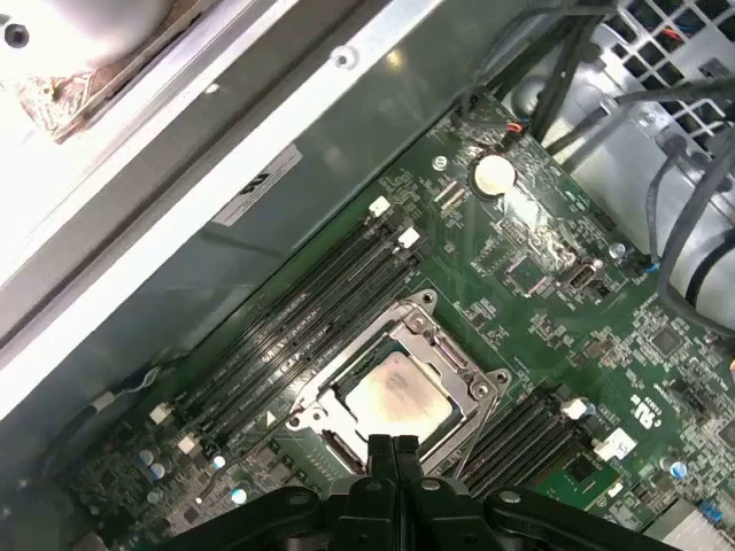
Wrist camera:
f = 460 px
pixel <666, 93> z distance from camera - 22.4 centimetres
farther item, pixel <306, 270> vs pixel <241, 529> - Pixel <306, 270>
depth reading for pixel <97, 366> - 15.4 centimetres
